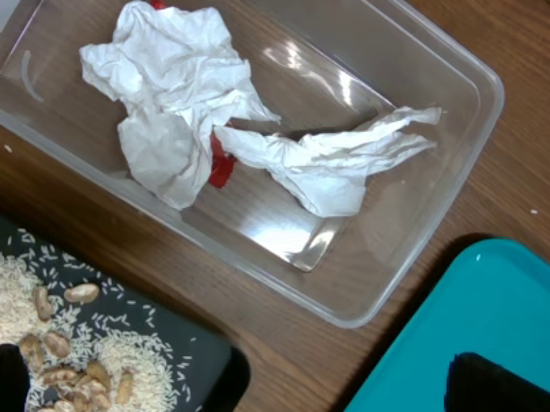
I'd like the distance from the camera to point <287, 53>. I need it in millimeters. 358 millimeters
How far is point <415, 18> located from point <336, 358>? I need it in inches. 10.5 inches
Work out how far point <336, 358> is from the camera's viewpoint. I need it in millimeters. 379 millimeters
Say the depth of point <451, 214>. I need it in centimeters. 39.3 centimeters
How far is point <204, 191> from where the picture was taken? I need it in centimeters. 34.9 centimeters
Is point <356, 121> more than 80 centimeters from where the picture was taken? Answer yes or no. No
